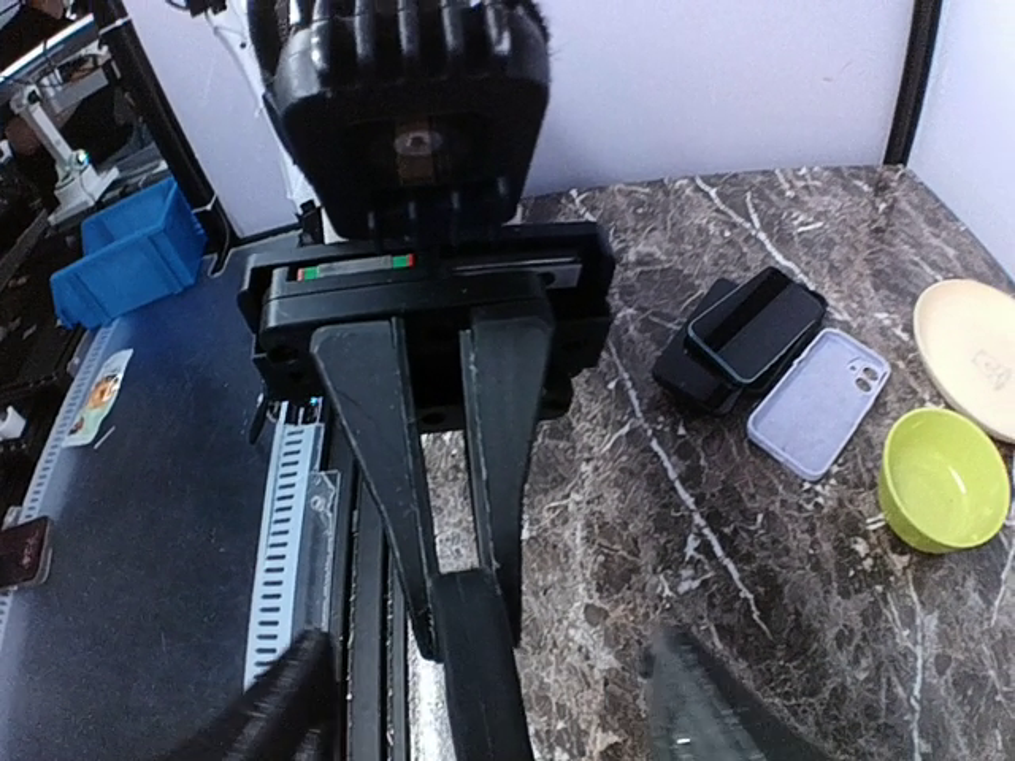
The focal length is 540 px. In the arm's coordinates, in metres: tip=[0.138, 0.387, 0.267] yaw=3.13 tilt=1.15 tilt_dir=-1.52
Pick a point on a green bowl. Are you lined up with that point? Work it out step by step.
Green bowl: pixel (939, 478)
Going straight down, the gripper lands at: (494, 657)
Error right in the image ~ 0.315 m
Error up in the image ~ 0.128 m
Image right, in the arm's axes = (cos(yaw), sin(yaw)) = (cos(3.13), sin(3.13)) = (-1.000, 0.012)
Image up, in the arm's axes = (-sin(yaw), cos(yaw)) = (-0.012, -1.000)
Move = error right * image right + error up * image up = 0.315 * (-1.000, 0.012) + 0.128 * (-0.012, -1.000) = (-0.317, -0.124) m
Target = tip + move = (0.138, 0.387) + (-0.317, -0.124) = (-0.179, 0.263) m
Distance to move = sqrt((-0.317)**2 + (-0.124)**2) = 0.340 m
Lined up (within 0.02 m)? 0.340 >= 0.02, so no
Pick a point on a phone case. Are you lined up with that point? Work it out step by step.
Phone case: pixel (817, 401)
Going straight down, the gripper lands at: (494, 657)
Error right in the image ~ 0.233 m
Error up in the image ~ 0.221 m
Image right, in the arm's axes = (cos(yaw), sin(yaw)) = (cos(3.13), sin(3.13)) = (-1.000, 0.012)
Image up, in the arm's axes = (-sin(yaw), cos(yaw)) = (-0.012, -1.000)
Move = error right * image right + error up * image up = 0.233 * (-1.000, 0.012) + 0.221 * (-0.012, -1.000) = (-0.236, -0.218) m
Target = tip + move = (0.138, 0.387) + (-0.236, -0.218) = (-0.098, 0.169) m
Distance to move = sqrt((-0.236)**2 + (-0.218)**2) = 0.321 m
Lined up (within 0.02 m)? 0.321 >= 0.02, so no
